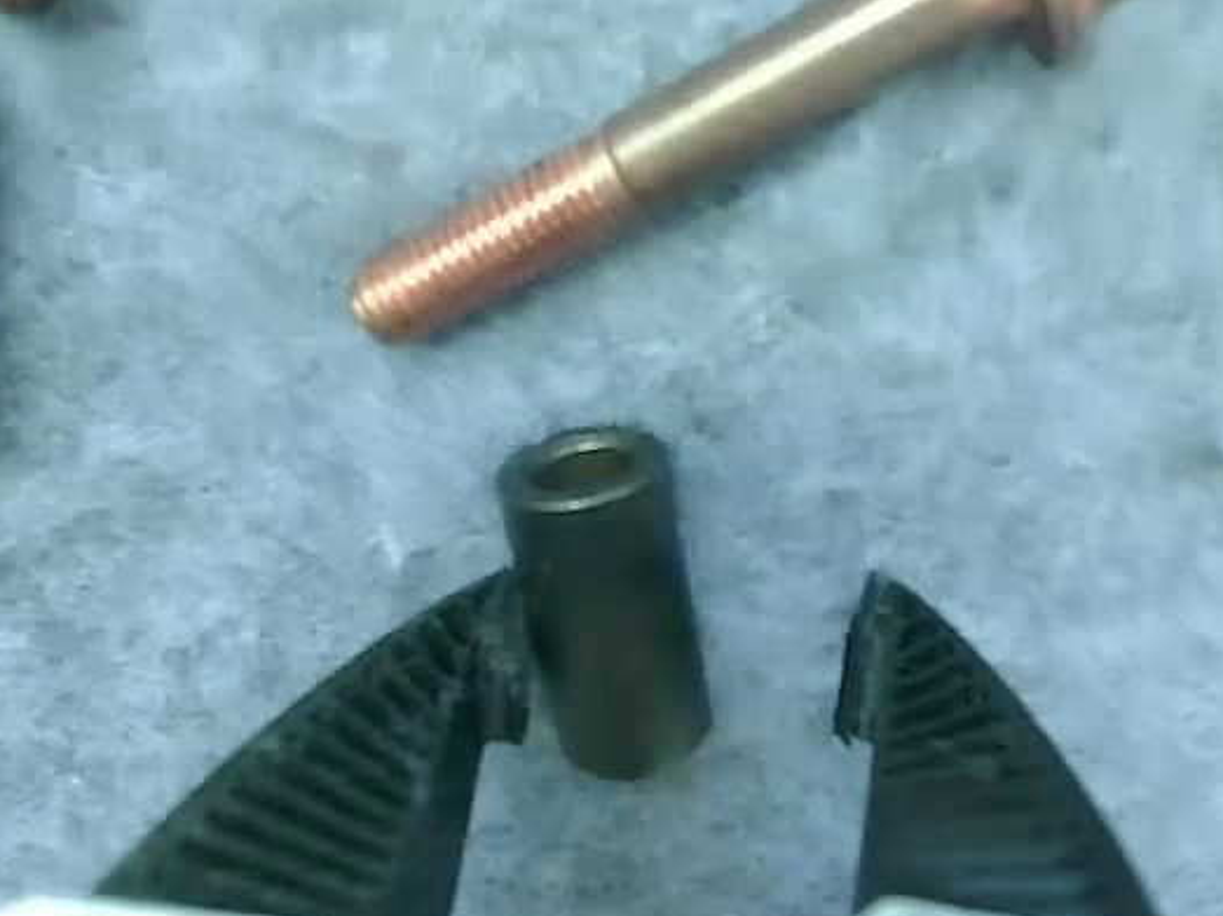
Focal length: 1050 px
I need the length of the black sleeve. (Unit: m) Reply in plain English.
The estimate for the length of the black sleeve is 0.039 m.
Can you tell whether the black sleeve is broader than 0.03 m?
No.
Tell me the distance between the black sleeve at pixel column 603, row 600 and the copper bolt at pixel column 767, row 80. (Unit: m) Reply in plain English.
Measured in 3D, the distance from the black sleeve to the copper bolt is 0.051 m.
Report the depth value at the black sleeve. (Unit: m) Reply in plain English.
The estimated depth of the black sleeve from the camera is 0.105 m.
